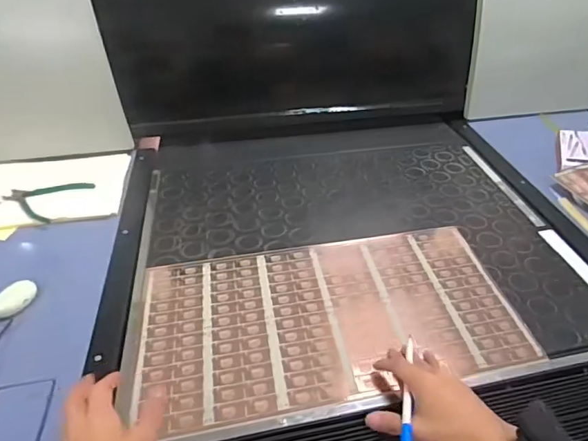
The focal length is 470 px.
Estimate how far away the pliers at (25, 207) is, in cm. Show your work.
Edges: (2, 198), (94, 188)
Actual span across the view ≈ 17.2 cm
Span in the image = √((94 − 2)² + (198 − 188)²) = 93 px
Distance from the camera = focal length × actual span / span in the image = 470 × 17.2 / 93 = 86.9 cm
